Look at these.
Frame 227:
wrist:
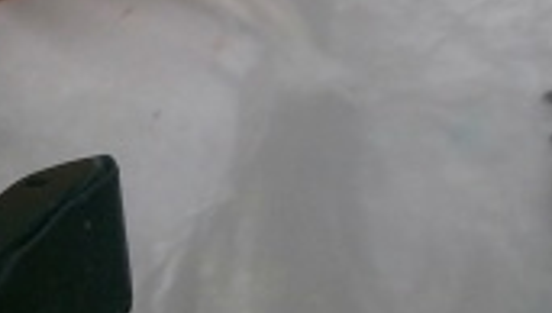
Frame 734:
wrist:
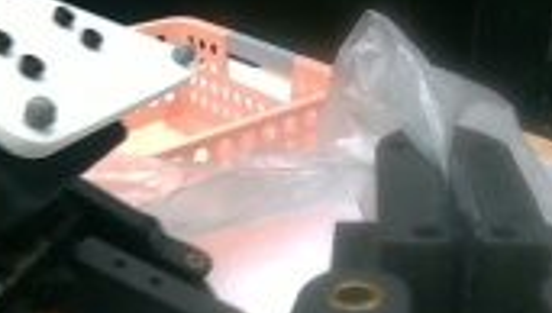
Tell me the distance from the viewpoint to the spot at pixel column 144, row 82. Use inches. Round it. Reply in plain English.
Roughly 6 inches.
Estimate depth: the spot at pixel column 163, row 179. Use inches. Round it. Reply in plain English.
Roughly 15 inches.
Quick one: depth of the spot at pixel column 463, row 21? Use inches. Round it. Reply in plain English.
I'd say 58 inches.
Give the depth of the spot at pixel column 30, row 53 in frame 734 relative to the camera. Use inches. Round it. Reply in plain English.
The camera is 5 inches from the spot at pixel column 30, row 53 in frame 734.
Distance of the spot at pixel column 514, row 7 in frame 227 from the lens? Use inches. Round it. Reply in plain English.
Somewhere near 10 inches.
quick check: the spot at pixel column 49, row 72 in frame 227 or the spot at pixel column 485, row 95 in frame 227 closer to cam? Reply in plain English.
The spot at pixel column 485, row 95 in frame 227 is in front.
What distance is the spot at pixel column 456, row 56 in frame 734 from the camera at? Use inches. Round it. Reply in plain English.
I'd say 60 inches.
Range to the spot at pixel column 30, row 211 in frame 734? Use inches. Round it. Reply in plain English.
Maybe 5 inches.
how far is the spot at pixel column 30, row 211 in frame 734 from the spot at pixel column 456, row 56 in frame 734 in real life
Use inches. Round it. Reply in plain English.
approx 58 inches
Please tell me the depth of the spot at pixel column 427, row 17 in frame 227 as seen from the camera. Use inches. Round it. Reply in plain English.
Depth: 10 inches.
